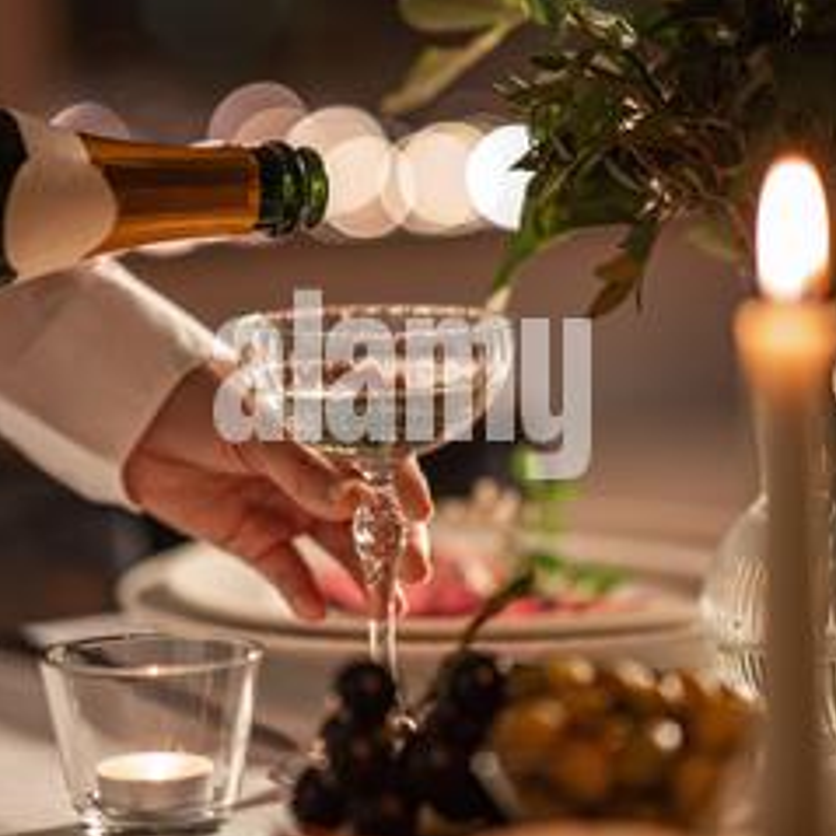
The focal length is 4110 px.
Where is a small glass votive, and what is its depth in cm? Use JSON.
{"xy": [152, 729], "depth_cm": 144.7}
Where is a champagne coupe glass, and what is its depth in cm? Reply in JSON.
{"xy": [376, 407], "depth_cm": 151.0}
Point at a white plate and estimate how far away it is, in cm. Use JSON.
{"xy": [267, 613], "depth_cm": 174.7}
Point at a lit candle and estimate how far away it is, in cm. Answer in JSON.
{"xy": [795, 515], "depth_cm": 113.4}
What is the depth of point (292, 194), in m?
1.576
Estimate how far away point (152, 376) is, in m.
1.735
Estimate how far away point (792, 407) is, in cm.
113.2
